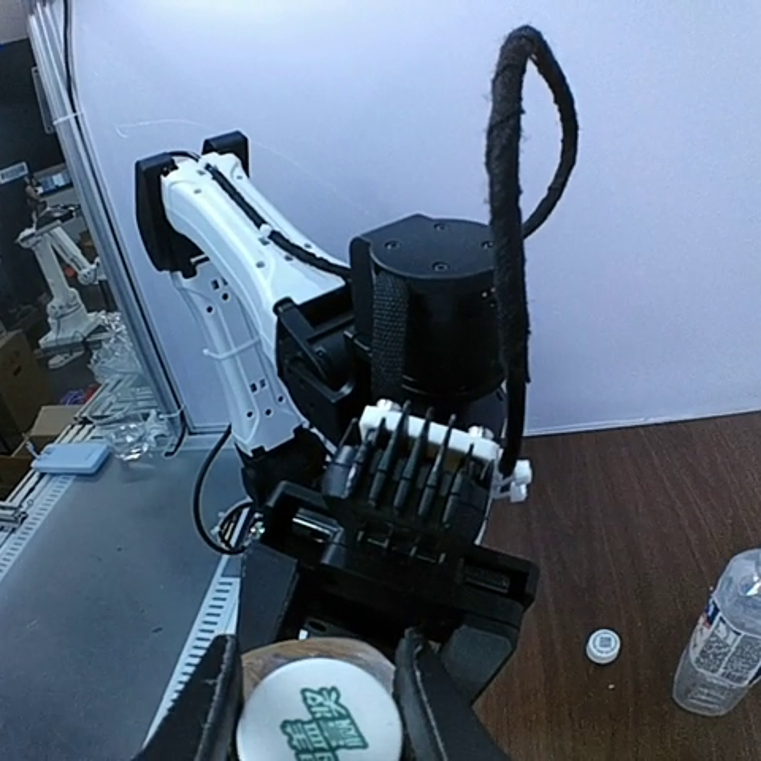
To be horizontally centred in the photo, the bottle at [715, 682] would need to move left.
Pushing the white cap at [317, 704] to the bottle moves it, in depth from the camera, farther
Which way the white cap at [317, 704] moves to reach the bottle, left or right in the image: right.
